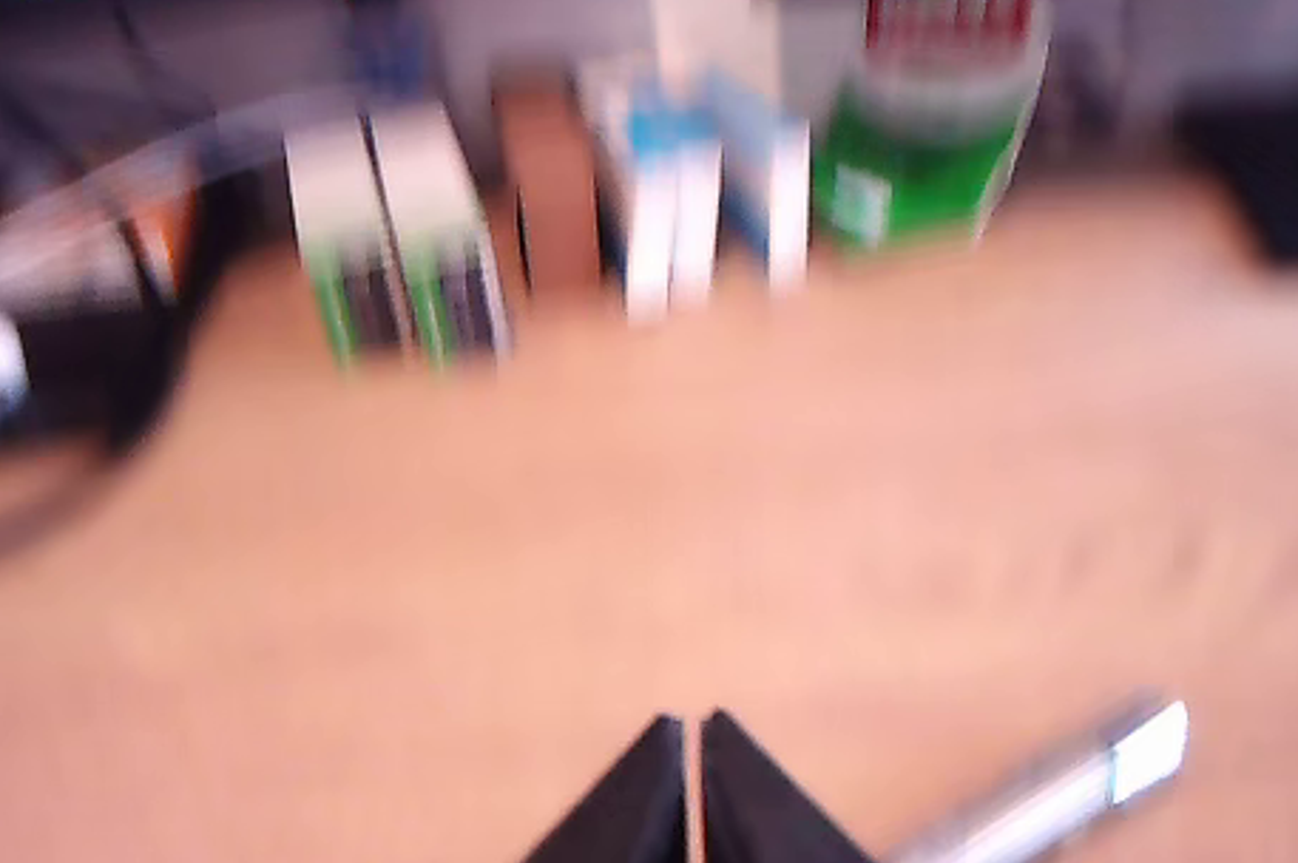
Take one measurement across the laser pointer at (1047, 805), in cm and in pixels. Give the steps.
True size ≈ 1.8 cm
Opposite edges: (1025, 770), (1067, 837)
Size in pixels = sqrt((1067 - 1025)^2 + (837 - 770)^2) = 79 px
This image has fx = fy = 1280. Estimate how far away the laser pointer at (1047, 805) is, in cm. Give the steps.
Depth = focal length * true size / size in pixels = 1280 * 1.8 / 79 = 29.2 cm
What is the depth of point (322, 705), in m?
0.331
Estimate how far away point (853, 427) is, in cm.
41.8
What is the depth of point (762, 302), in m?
0.502
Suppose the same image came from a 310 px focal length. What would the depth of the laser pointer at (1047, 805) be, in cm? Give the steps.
Depth = focal length * true size / size in pixels = 310 * 1.8 / 79 = 7.1 cm
